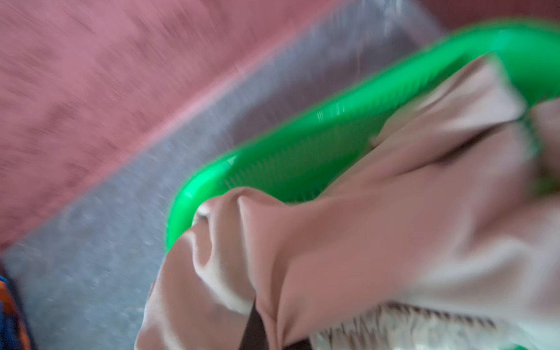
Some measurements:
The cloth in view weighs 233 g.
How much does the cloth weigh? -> The cloth weighs 233 g.
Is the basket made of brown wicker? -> No, it's green plastic.
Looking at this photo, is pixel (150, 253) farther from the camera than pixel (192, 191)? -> yes
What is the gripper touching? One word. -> Fabric
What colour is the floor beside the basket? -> Grey
